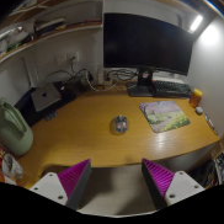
Query: What's the as-the-crow-flies distance from the small grey mouse @ (119, 124) to the laptop @ (44, 100), in millimeters? Roughly is fine. Answer in JSON.
Result: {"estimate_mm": 481}
Query: How far back from the lens is the large dark monitor @ (145, 44), in millimeters? Roughly is fine. Answer in JSON.
Result: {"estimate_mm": 474}
Query: distance camera the laptop @ (44, 100)
(in millimeters) Roughly is fine. Answer in JSON.
Result: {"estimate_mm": 569}
Query: Please verify whether the lens is less than 400 mm from the keyboard @ (170, 89). Answer in JSON.
Result: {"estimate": false}
